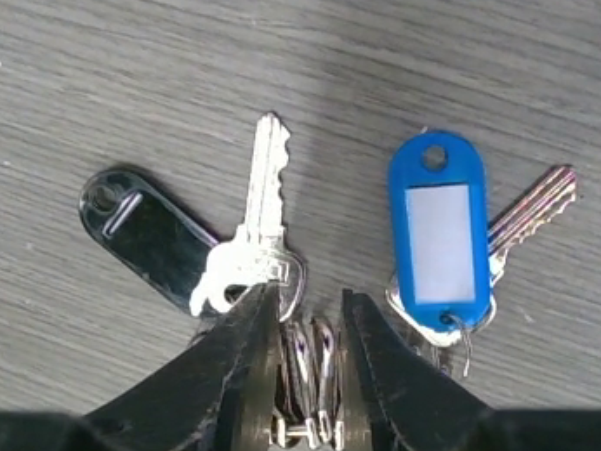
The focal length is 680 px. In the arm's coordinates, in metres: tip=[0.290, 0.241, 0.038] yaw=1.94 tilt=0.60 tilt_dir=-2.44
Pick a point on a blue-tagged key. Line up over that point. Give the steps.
Blue-tagged key: pixel (438, 172)
Where the gripper would land: (327, 266)
Offset right in the image ≈ 0.026 m
Offset up in the image ≈ 0.026 m
Image right, in the arm's axes = (cos(yaw), sin(yaw)) = (cos(1.94), sin(1.94)) = (-0.361, 0.933)
Image up, in the arm's axes = (-sin(yaw), cos(yaw)) = (-0.933, -0.361)
Move = offset right × image right + offset up × image up = 0.026 × (-0.361, 0.933) + 0.026 × (-0.933, -0.361) = (-0.034, 0.015) m
Target = tip + move = (0.290, 0.241) + (-0.034, 0.015) = (0.256, 0.256) m
Distance to move = √((-0.034)² + 0.015²) = 0.037 m
Already lined up (within 0.02 m)? 0.037 ≥ 0.02, so no
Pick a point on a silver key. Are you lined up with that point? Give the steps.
Silver key: pixel (256, 257)
Where the gripper would land: (327, 266)
Offset right in the image ≈ -0.018 m
Offset up in the image ≈ 0.001 m
Image right, in the arm's axes = (cos(yaw), sin(yaw)) = (cos(1.94), sin(1.94)) = (-0.361, 0.933)
Image up, in the arm's axes = (-sin(yaw), cos(yaw)) = (-0.933, -0.361)
Move = offset right × image right + offset up × image up = -0.018 × (-0.361, 0.933) + 0.001 × (-0.933, -0.361) = (0.006, -0.017) m
Target = tip + move = (0.290, 0.241) + (0.006, -0.017) = (0.296, 0.224) m
Distance to move = √(0.006² + (-0.017)²) = 0.018 m
Lined up (within 0.02 m)? 0.018 < 0.02, so yes
